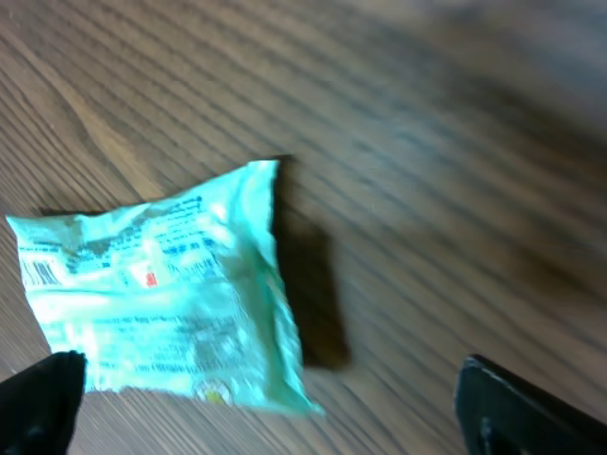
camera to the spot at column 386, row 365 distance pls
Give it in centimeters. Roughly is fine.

About 14 centimeters.

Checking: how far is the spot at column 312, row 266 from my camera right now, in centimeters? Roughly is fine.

14 centimeters.

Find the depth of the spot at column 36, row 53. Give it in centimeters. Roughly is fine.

Its depth is about 16 centimeters.

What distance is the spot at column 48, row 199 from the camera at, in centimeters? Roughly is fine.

Its depth is about 17 centimeters.

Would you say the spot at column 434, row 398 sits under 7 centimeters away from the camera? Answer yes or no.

no

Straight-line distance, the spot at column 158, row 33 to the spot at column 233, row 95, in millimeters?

About 36 millimeters apart.

